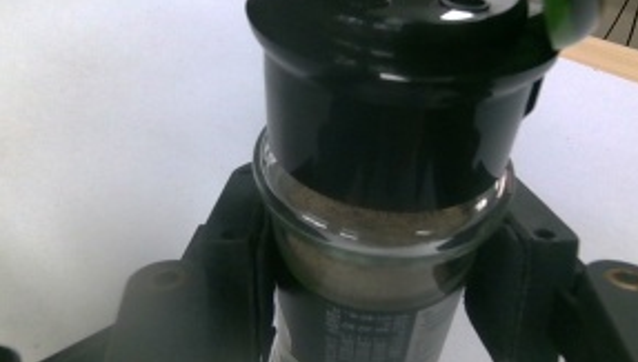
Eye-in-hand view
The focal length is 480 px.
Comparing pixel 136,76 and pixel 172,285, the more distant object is pixel 136,76.
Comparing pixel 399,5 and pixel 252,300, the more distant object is pixel 252,300.
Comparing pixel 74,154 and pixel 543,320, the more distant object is pixel 74,154.
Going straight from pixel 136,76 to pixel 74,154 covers 68 mm.
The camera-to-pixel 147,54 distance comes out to 276 mm.
